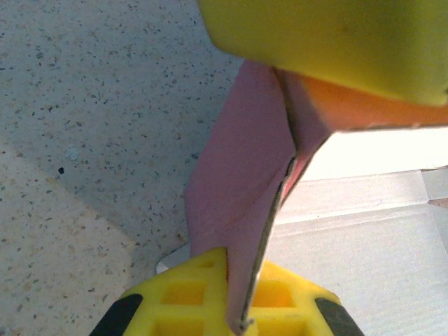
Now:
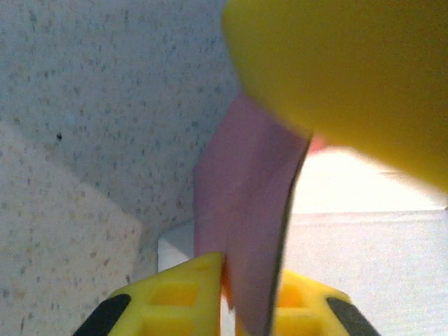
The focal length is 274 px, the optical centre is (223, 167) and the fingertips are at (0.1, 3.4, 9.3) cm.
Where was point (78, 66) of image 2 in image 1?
[81, 100]
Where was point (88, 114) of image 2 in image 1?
[90, 147]
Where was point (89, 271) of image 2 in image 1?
[86, 308]
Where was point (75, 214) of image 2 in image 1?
[74, 249]
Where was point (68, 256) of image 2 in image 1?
[67, 293]
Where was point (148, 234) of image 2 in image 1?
[148, 267]
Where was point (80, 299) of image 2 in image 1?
[77, 335]
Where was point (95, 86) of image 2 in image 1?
[97, 120]
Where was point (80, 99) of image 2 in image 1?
[82, 132]
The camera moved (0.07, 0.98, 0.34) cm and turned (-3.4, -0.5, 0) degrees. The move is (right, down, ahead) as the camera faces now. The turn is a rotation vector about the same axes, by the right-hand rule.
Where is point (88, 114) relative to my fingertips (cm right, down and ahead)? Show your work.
Same point in image 1: (90, 147)
Lens distortion: small
With the camera's turn undone = (90, 147) rotated by (3.4, 0.5, 0) degrees = (92, 131)
Disparity in y = 131 − 114 = 17 px
Pixels from centre = 131 − 167 = -36 px
Depth = (focal length × move down − pixels from centre × move ahead) ÷ disparity = (274 × 0.98 − (-36) × 0.34) ÷ 17 = (268.52 − (-12.24)) ÷ 17 = 280.76 ÷ 17 = 16.5 cm
Right of the camera = (x − centre x) × depth ÷ focal length = (88 − 223) × 16.5 ÷ 274 = -8.1 cm
Down from the camera = (y − centre y) × depth ÷ focal length = (114 − 167) × 16.5 ÷ 274 = -3.2 cm
From the fingertips = (right, down, depth) − fingertips = (-8.1, -3.2, 16.5) − (0.1, 3.4, 9.3) = (-8.2, -6.6, 7.2) cm
Is that point where the fingertips would close? no
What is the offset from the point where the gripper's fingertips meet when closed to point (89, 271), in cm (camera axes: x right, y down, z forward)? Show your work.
Same point in image 1: (86, 308)
Lens distortion: small
With the camera's turn undone = (86, 308) rotated by (3.4, 0.5, 0) degrees = (93, 287)
Disparity in y = 287 − 271 = 16 px
Pixels from centre = 287 − 167 = 120 px
Depth = (focal length × move down − pixels from centre × move ahead) ÷ disparity = (274 × 0.98 − 120 × 0.34) ÷ 16 = (268.52 − 40.8) ÷ 16 = 227.72 ÷ 16 = 14.2 cm
Right of the camera ≈ -7.1 cm
Down from the camera ≈ 5.4 cm
From the fingertips = (right, down, depth) − fingertips = (-7.1, 5.4, 14.2) − (0.1, 3.4, 9.3) = (-7.2, 2.0, 4.9) cm
Is that point where the fingertips would close? no
